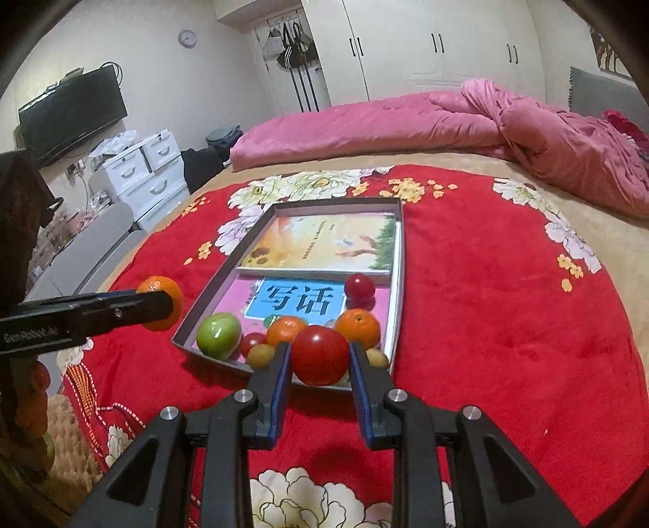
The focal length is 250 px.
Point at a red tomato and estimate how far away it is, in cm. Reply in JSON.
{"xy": [319, 351], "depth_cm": 10.7}
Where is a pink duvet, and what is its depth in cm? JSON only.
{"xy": [390, 125], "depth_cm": 60.5}
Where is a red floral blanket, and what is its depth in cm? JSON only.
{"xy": [514, 323], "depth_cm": 19.2}
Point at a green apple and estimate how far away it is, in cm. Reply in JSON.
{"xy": [219, 330], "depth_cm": 22.6}
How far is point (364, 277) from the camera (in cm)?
25.2
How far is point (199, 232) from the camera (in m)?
0.46
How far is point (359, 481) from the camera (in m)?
0.14
